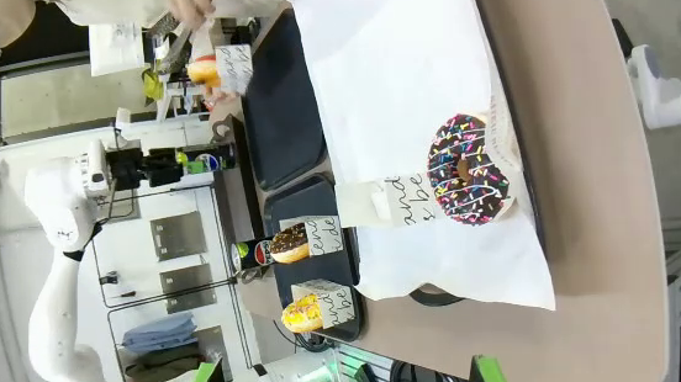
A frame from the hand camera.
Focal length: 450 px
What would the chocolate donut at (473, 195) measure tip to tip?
3.4 inches or so.
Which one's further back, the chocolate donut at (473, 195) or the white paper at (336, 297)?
The white paper.
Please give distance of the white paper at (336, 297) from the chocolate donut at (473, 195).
Somewhere around 13.5 inches.
